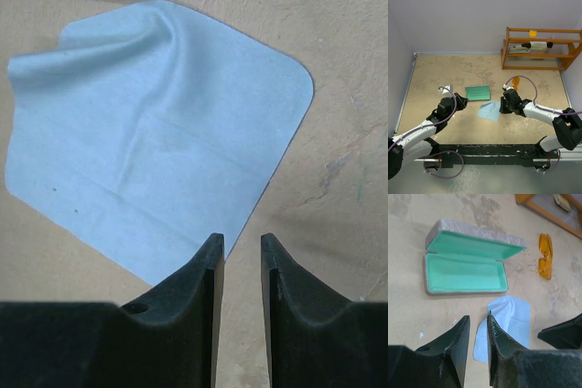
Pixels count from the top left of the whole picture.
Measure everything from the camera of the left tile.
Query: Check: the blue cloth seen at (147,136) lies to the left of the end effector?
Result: Yes.
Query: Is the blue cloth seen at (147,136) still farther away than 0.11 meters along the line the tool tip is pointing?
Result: No.
